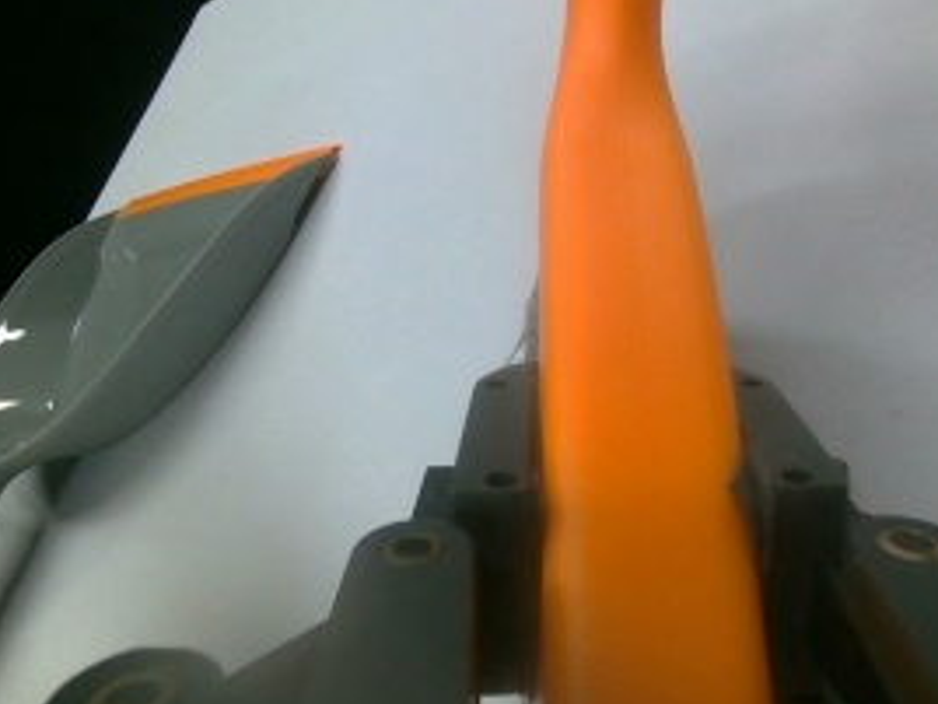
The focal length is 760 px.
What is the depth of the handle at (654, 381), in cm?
8.9
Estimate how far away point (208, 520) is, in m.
0.224
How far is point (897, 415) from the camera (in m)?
0.119
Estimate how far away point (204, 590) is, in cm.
20.9
